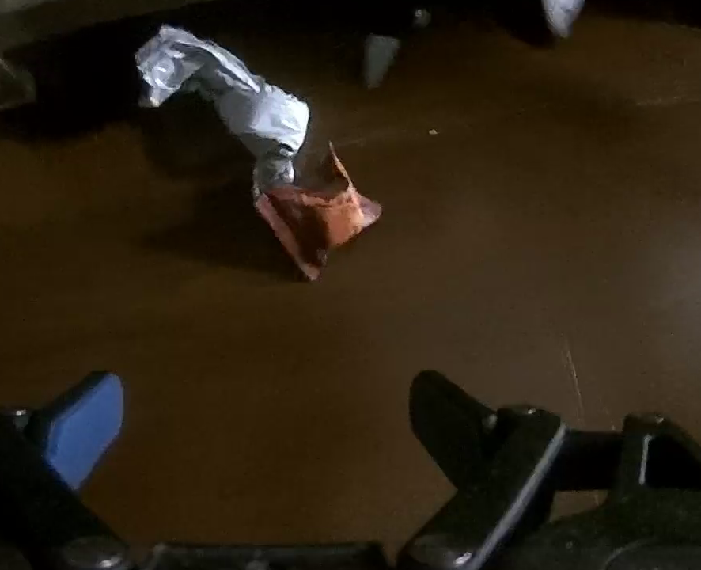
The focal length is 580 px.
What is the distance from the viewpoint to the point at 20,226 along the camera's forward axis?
343mm

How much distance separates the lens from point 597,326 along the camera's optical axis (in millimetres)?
354

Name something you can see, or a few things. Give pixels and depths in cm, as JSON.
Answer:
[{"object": "crumpled silvery-white wrapper", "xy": [231, 93], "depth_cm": 32.9}, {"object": "crumpled orange-brown wrapper", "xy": [318, 220], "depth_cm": 32.1}]

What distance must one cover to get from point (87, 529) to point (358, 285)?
293 mm

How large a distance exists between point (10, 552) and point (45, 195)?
349 millimetres

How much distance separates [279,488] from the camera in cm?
31.7

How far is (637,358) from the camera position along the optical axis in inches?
13.89

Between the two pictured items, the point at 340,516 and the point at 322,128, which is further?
the point at 322,128

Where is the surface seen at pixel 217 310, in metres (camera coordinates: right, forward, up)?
(-0.077, 0.339, -0.015)

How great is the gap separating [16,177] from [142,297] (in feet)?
0.421

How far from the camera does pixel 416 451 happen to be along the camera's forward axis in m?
0.330

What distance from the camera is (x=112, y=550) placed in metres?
0.056

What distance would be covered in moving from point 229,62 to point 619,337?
0.962ft

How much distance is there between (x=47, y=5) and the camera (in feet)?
0.796

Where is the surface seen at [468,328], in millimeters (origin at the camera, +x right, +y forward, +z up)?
(71, 349, -26)

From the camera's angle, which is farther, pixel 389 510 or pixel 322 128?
pixel 322 128

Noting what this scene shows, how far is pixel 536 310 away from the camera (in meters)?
0.354
